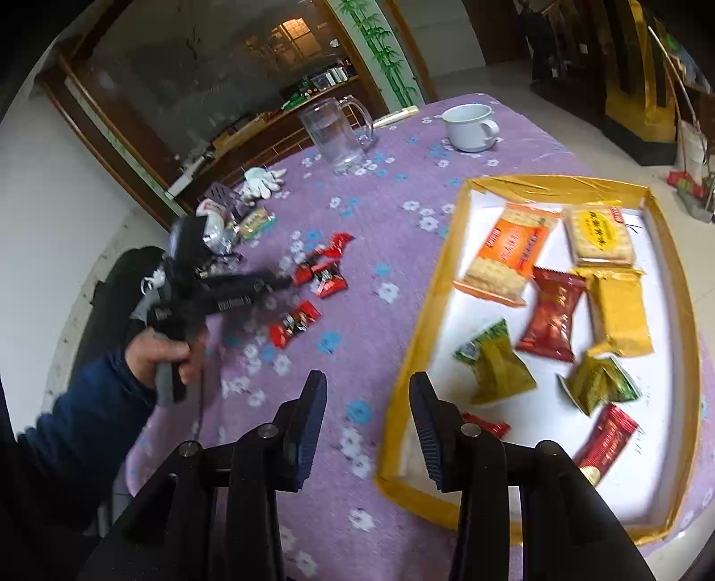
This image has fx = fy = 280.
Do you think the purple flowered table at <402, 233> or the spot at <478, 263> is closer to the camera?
For the purple flowered table at <402, 233> versus the spot at <478, 263>, closer to the camera is the spot at <478, 263>.
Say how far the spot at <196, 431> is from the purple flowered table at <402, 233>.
The Euclidean distance from the spot at <196, 431> to the purple flowered table at <402, 233> measures 388mm.
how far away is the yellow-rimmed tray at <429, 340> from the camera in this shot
Seen from the camera, the yellow-rimmed tray at <429, 340> lies at a depth of 223mm.
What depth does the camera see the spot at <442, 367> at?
The depth at the spot at <442, 367> is 222mm.
